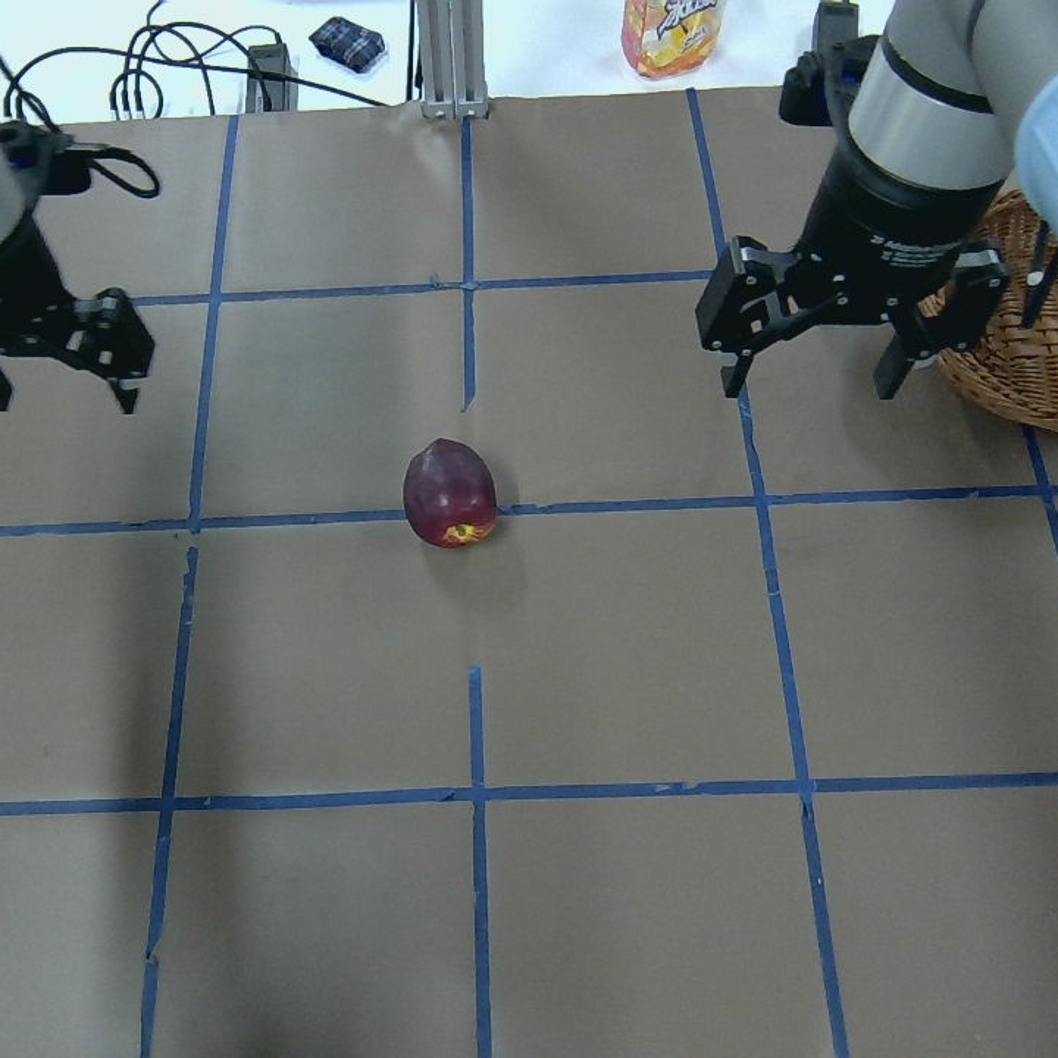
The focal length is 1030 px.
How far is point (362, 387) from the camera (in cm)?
94.4
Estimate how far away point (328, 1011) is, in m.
0.729
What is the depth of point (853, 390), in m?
0.910
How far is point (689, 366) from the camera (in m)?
0.937
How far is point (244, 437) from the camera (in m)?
0.932
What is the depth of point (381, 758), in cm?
79.9
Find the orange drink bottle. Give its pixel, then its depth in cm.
(660, 38), 114.4 cm
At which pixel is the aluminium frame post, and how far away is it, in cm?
(450, 33), 97.3 cm
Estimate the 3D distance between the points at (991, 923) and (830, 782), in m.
0.139
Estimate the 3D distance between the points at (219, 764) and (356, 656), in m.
0.136
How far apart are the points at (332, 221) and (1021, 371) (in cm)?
65.4
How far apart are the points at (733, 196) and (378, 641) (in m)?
0.562
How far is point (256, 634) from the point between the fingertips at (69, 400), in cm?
24.3
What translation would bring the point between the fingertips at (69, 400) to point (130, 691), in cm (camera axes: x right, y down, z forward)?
0.9, 22.3, 10.8
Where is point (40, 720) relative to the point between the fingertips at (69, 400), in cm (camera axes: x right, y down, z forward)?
-6.2, 24.6, 10.3
